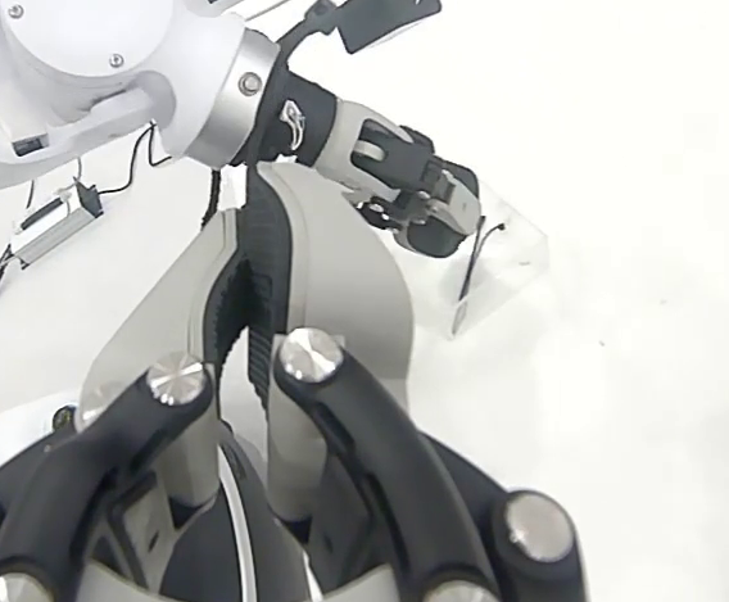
What distance separates the spot at pixel (186, 86) from the camera?
26.8 centimetres
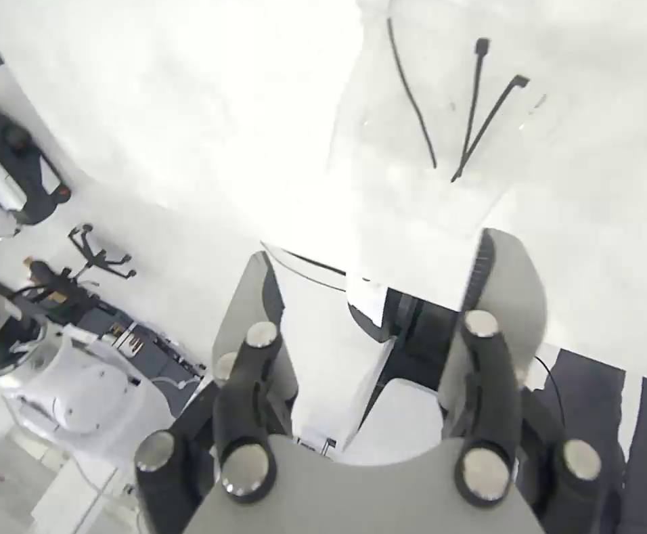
What distance separates the spot at pixel (365, 233) from the camera?
27.4 centimetres
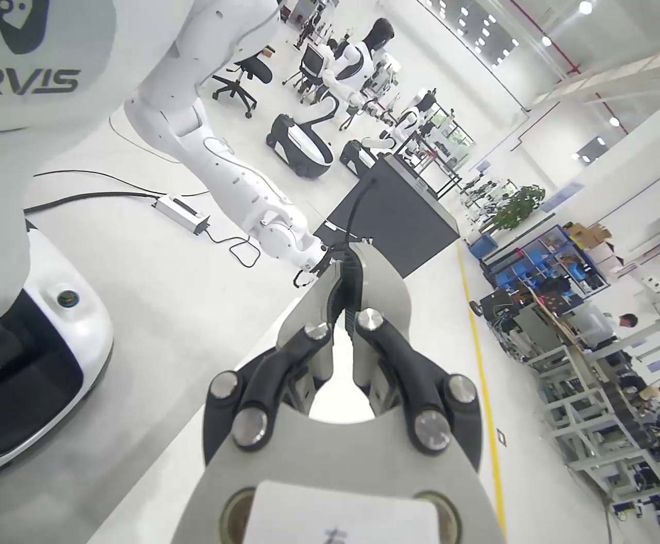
What distance separates the spot at pixel (566, 96) from the camera?
393.7 centimetres
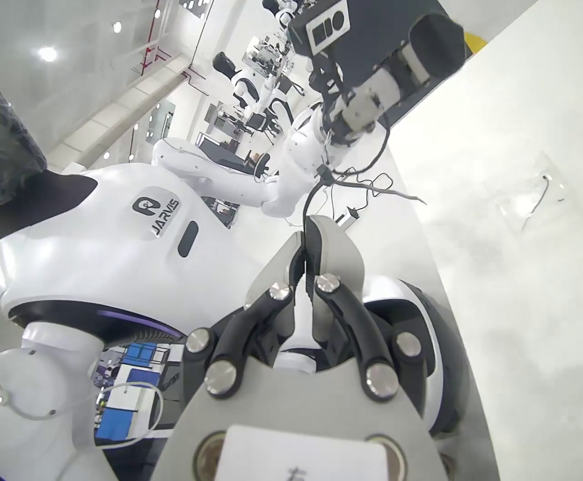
What distance separates the spot at pixel (478, 45) from the camera?
141.4 centimetres
